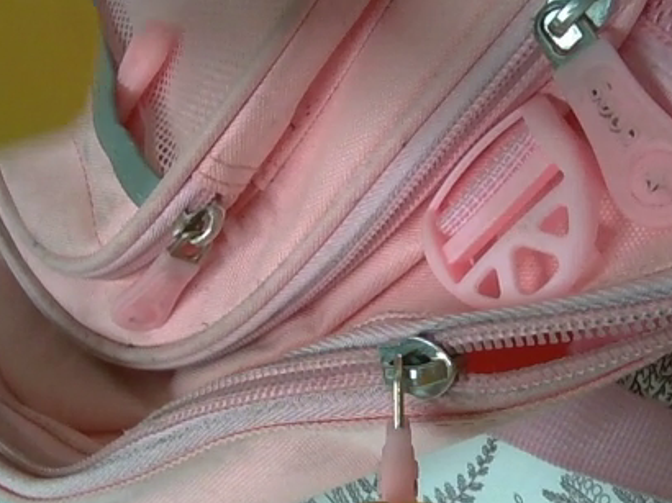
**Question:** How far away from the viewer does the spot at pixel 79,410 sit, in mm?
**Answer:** Maybe 170 mm.

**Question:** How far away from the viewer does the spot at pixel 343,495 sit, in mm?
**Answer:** Maybe 175 mm.

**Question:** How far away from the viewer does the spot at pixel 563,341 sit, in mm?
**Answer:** Maybe 94 mm.

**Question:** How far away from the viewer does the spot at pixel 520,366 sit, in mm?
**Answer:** Maybe 97 mm.

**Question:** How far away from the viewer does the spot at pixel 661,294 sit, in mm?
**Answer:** Maybe 87 mm.

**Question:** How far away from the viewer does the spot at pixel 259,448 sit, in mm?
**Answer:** Maybe 128 mm.

